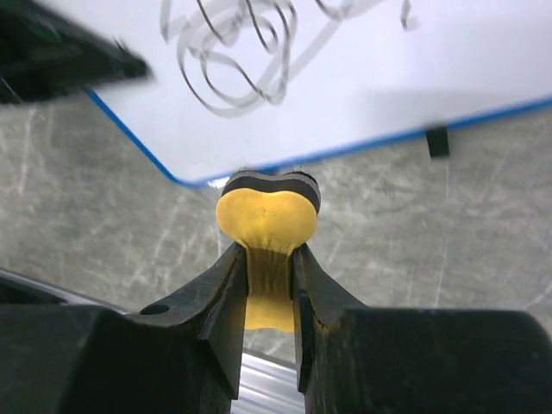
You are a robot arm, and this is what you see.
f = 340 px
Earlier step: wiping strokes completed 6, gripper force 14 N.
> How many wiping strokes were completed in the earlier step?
6 strokes
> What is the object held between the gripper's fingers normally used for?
Wiping marks off a whiteboard
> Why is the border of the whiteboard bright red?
The whiteboard's border is blue, not red.
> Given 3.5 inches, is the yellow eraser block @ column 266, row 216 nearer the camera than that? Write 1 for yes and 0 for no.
0
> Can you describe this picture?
A dark gripper holds a yellow and dark grey eraser near a white board with curly dark lines on it, above a mottled grey surface.
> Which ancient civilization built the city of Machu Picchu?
Machu Picchu was built by the Inca in the 15th century.
